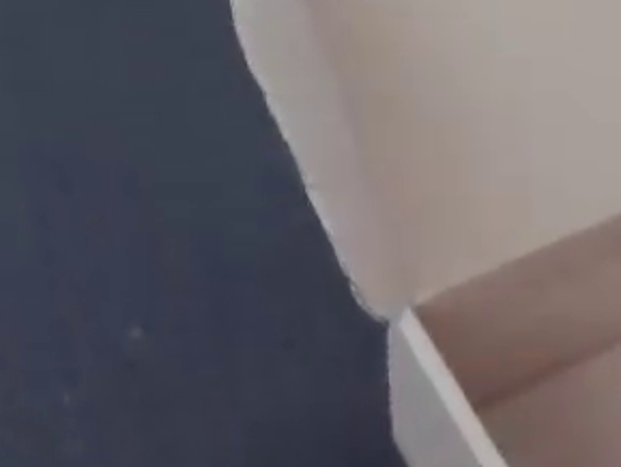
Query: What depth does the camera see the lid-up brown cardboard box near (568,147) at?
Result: 35.1 cm
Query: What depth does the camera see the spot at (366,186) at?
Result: 32.7 cm
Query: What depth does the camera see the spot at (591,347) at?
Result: 42.0 cm
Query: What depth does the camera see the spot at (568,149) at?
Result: 35.1 cm
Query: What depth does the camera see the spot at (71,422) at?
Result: 42.0 cm
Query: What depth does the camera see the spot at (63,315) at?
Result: 44.7 cm
